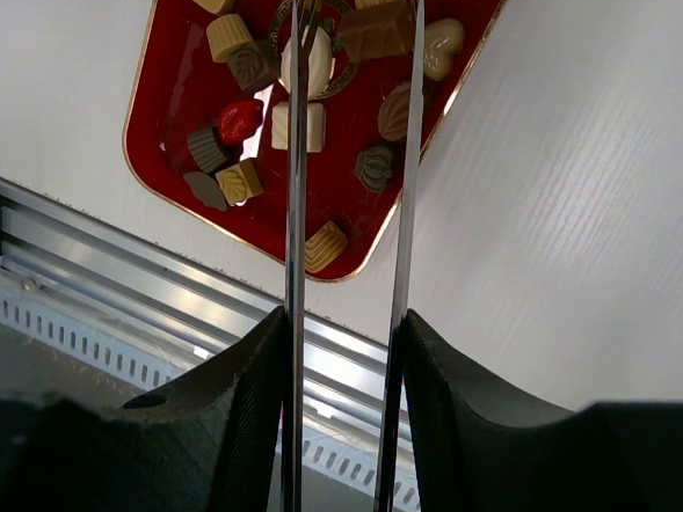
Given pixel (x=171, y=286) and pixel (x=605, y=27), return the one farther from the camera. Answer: pixel (x=171, y=286)
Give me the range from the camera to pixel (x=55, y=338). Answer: 15.0 inches
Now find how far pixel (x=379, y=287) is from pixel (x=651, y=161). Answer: 6.4 inches
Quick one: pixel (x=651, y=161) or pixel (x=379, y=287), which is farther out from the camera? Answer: pixel (x=379, y=287)
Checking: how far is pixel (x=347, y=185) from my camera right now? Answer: 10.6 inches
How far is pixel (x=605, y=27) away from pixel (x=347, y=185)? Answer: 6.0 inches
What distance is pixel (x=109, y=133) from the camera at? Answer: 11.9 inches
